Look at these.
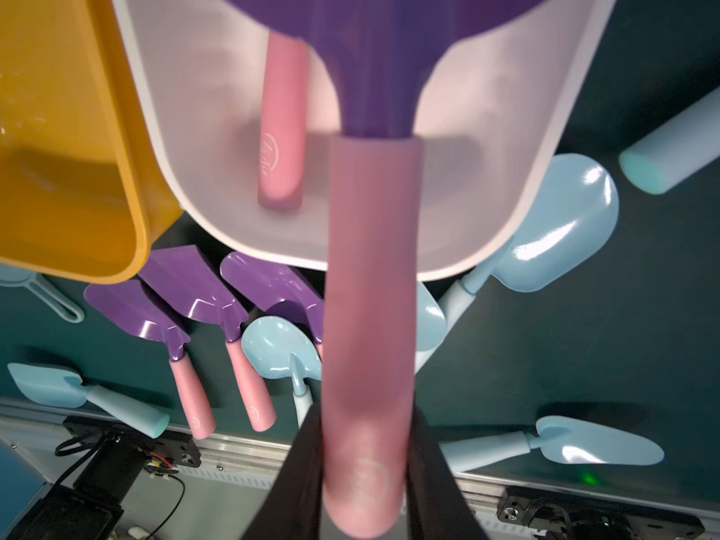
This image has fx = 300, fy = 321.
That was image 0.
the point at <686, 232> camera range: 0.18 m.
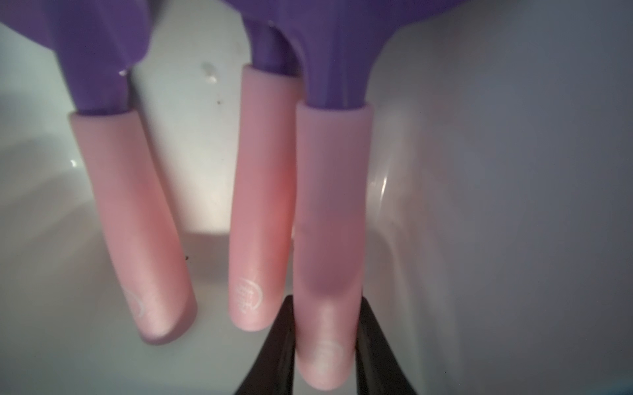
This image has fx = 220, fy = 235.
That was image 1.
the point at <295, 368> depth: 0.06 m.
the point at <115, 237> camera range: 0.08 m.
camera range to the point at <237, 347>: 0.11 m.
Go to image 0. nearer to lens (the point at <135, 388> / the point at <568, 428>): The point at <568, 428>.
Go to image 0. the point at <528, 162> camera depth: 0.12 m.
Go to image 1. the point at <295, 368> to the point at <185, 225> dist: 0.08 m.
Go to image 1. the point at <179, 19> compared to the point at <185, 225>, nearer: The point at <179, 19>.
